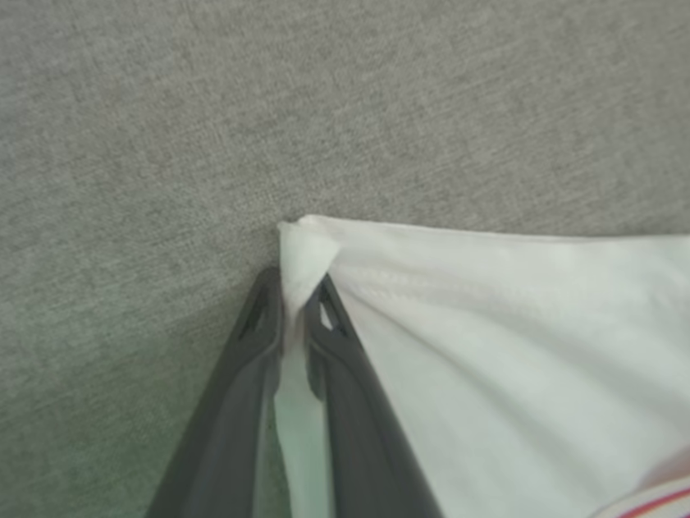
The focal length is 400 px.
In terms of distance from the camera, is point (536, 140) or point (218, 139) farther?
point (536, 140)

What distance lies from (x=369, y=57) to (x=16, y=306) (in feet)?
0.326

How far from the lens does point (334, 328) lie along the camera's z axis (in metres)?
0.084

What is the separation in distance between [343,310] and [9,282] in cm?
7.3

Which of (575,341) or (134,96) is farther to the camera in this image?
(575,341)

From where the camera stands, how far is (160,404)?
0.280ft

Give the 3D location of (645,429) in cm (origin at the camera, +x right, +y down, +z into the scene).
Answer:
(8.0, 4.6, 11.9)

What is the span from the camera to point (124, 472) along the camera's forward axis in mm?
84

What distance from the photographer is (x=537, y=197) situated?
10.9cm

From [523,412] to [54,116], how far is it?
0.133 meters

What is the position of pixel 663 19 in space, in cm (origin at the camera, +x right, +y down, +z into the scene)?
(8.7, -6.6, 11.9)

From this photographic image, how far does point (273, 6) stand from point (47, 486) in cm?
12.3

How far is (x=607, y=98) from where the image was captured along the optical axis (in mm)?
114

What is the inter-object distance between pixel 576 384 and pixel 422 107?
0.081 m

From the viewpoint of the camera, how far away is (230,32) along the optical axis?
0.088m

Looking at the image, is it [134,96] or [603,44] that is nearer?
[134,96]

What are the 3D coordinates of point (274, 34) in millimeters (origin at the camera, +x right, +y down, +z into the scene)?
(-16, -53, 91)

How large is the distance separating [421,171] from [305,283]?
39mm

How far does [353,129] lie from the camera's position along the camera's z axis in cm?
9.6

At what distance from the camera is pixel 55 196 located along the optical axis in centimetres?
7.8

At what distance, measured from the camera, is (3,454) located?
0.252ft
